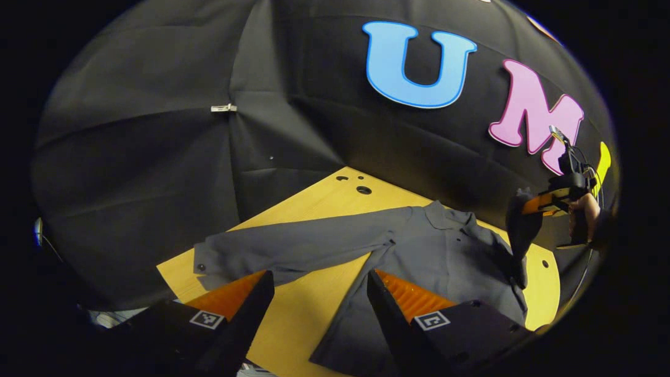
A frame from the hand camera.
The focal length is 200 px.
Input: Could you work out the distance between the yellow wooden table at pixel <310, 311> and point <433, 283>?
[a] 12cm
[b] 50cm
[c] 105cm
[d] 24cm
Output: [d] 24cm
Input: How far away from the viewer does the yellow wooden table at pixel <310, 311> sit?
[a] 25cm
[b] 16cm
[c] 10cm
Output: [a] 25cm
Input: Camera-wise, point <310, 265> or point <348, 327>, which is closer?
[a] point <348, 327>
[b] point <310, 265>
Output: [a] point <348, 327>
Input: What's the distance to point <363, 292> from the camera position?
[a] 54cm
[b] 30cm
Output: [b] 30cm
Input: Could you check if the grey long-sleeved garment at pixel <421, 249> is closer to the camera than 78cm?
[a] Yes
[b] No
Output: [a] Yes
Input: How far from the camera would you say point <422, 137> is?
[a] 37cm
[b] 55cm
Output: [b] 55cm
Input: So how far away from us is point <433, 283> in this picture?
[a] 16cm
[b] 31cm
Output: [b] 31cm
